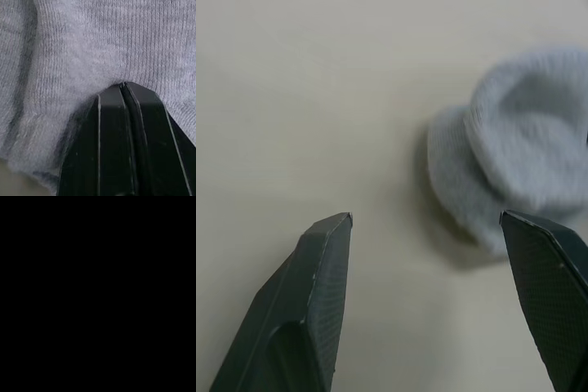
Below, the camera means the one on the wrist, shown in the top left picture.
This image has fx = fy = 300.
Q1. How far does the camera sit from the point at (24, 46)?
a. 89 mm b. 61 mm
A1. a.

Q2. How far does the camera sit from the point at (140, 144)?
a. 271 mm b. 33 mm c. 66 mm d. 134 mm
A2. c.

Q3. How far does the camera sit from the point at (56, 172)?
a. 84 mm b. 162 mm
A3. a.

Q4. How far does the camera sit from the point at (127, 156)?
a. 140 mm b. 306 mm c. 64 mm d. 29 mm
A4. c.

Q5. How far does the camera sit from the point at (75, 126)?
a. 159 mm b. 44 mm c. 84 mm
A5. c.

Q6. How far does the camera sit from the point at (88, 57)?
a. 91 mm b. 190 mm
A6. a.

